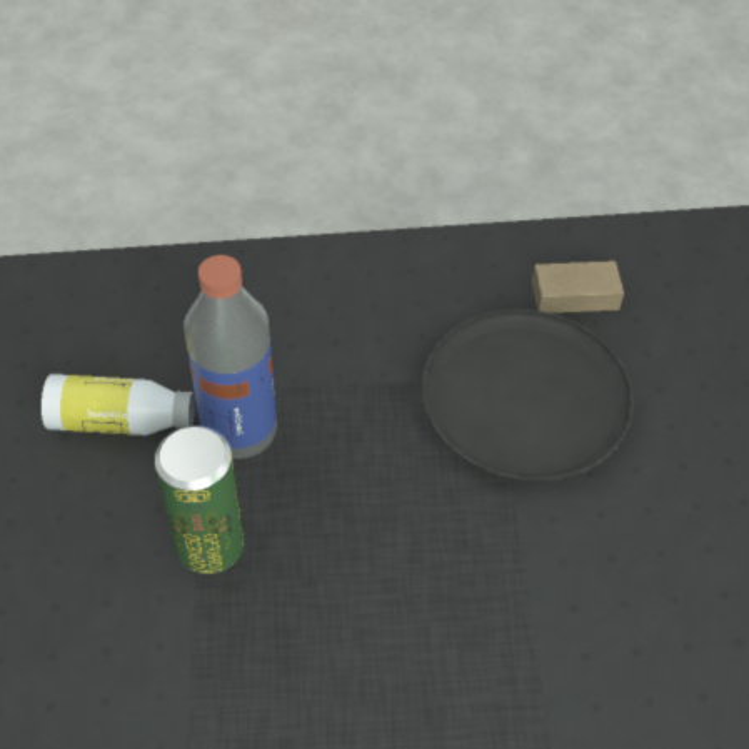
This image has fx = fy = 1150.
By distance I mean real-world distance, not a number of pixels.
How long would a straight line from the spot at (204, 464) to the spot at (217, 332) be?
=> 10 cm
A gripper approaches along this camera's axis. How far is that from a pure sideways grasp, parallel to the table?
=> 53 deg
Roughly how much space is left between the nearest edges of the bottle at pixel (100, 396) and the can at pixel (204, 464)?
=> 8 cm
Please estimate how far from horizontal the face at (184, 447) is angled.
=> 0 deg
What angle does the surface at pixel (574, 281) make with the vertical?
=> 90 deg
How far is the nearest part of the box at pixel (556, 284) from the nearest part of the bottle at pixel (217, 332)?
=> 26 cm
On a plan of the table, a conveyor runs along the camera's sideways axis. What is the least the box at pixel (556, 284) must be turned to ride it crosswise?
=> 84 deg
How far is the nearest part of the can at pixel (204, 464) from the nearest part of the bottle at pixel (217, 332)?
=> 6 cm
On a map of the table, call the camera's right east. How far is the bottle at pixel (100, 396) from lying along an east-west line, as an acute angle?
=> 3 deg
